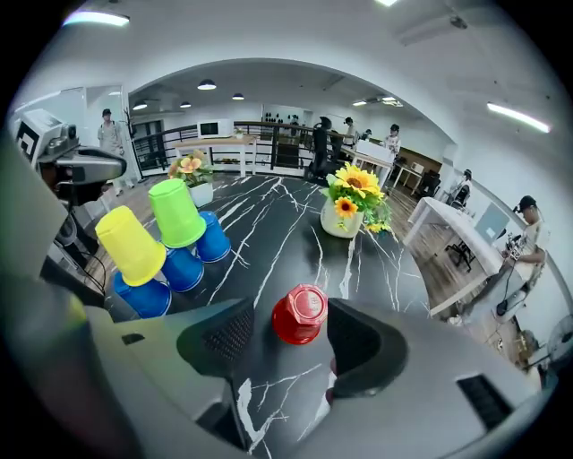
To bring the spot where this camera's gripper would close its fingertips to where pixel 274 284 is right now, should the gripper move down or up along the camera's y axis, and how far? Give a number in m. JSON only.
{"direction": "down", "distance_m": 0.038}

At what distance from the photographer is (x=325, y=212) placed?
347 mm

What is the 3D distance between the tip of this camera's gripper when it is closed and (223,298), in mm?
146

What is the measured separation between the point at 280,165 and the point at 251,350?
327.3cm

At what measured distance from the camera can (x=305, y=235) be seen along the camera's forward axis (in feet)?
1.092

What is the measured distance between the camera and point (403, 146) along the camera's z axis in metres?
3.592

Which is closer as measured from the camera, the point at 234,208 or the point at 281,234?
the point at 281,234

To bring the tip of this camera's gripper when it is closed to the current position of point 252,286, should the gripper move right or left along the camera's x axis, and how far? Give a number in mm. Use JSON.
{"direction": "left", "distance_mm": 58}

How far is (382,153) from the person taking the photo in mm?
2045

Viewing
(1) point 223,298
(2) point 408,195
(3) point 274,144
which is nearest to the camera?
(1) point 223,298

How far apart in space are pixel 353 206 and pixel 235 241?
0.249m

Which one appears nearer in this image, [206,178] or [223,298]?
[223,298]

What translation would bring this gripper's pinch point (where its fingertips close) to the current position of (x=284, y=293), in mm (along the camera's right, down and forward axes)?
(-3, 50, 112)

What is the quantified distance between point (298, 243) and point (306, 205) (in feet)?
0.576

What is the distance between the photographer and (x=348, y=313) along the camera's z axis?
0.079m

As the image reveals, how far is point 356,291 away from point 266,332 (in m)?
0.178

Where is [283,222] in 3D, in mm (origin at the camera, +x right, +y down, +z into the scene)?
(-19, -27, 358)

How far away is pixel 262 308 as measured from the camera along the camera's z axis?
0.638ft

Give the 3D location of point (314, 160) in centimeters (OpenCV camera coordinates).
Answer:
(38.2, -113.0, 195.3)

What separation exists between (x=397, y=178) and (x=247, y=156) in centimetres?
465.8

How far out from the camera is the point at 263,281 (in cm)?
23.0

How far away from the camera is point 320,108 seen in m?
3.956

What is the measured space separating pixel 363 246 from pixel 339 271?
0.391 feet

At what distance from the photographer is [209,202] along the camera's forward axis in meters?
0.386

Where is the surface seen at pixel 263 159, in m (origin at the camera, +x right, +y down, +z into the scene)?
(-0.603, -1.667, 2.795)

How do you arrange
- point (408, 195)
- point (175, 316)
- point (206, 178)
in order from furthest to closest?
point (408, 195) > point (206, 178) > point (175, 316)

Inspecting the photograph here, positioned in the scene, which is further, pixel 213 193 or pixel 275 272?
pixel 213 193
